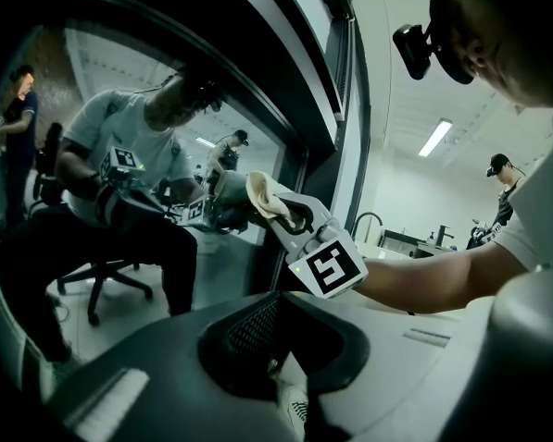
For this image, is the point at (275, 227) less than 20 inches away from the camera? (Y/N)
Y

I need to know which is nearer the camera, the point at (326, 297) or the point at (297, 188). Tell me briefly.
The point at (326, 297) is the nearer one.

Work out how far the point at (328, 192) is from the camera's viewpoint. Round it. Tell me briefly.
Somewhere near 15 inches.

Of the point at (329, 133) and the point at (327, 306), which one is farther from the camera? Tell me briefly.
Probably the point at (329, 133).

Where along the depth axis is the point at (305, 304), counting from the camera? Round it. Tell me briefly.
Estimated at 3 inches.

